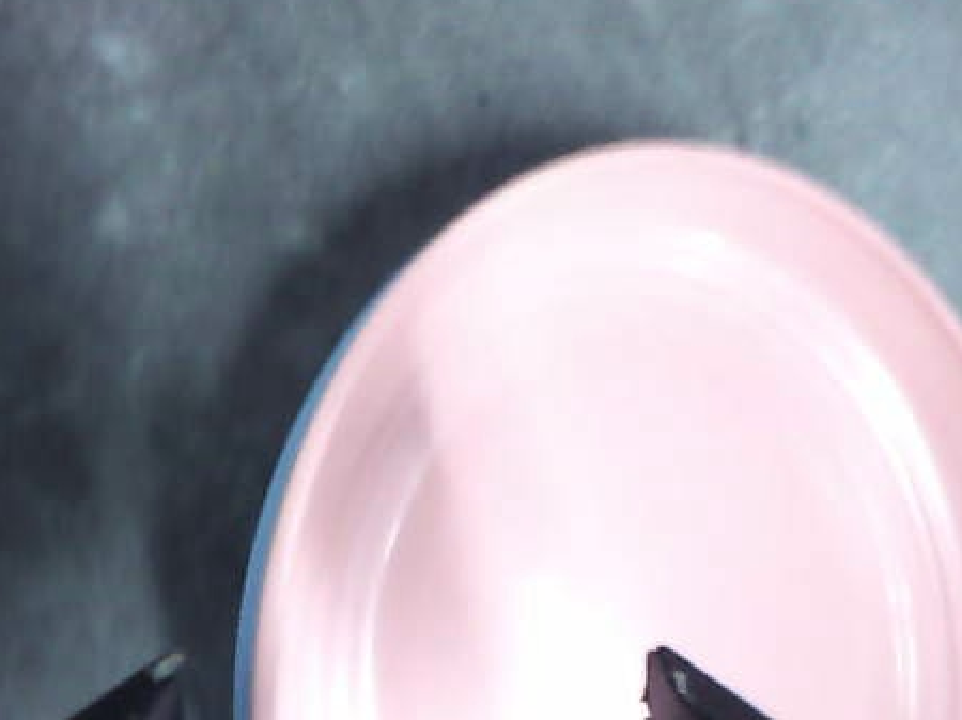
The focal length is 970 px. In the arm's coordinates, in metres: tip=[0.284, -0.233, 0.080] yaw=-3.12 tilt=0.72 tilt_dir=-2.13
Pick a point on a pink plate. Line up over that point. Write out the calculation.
Pink plate: at (663, 404)
Going straight down, the gripper lands at: (314, 682)
Gap right in the picture ≈ 0.081 m
Gap up in the picture ≈ 0.057 m
Picture right, in the arm's axes = (cos(yaw), sin(yaw)) = (cos(-3.12), sin(-3.12)) = (-1.000, -0.022)
Picture up, in the arm's axes = (-sin(yaw), cos(yaw)) = (0.022, -1.000)
Move = gap right × picture right + gap up × picture up = 0.081 × (-1.000, -0.022) + 0.057 × (0.022, -1.000) = (-0.080, -0.059) m
Goal = tip + move = (0.284, -0.233) + (-0.080, -0.059) = (0.204, -0.292) m
Distance to move = √((-0.080)² + (-0.059)²) = 0.099 m
Lined up already (within 0.02 m)? 0.099 ≥ 0.02, so no
